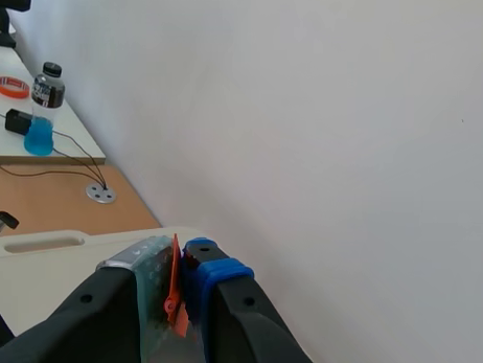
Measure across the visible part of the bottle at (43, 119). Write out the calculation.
True size ~ 22.6 cm
Edges: (38, 155), (52, 63)
Apparent size = sqrt((52 - 38)**2 + (155 - 63)**2) = 93 px
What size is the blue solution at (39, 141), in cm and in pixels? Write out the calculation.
True size ~ 9.3 cm
Edges: (39, 117), (39, 155)
Apparent size = 155 - 117 = 38 px
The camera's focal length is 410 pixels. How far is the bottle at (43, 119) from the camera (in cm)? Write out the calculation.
Depth = focal length * true size / apparent size = 410 * 22.6 / 93 = 99.6 cm
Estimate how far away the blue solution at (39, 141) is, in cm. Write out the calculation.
Depth = focal length * true size / apparent size = 410 * 9.3 / 38 = 100.3 cm
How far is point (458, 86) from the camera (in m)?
0.52
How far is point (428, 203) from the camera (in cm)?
56.6
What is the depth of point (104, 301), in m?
0.09
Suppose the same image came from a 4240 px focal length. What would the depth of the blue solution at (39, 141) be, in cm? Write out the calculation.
Depth = focal length * true size / apparent size = 4240 * 9.3 / 38 = 1037.7 cm
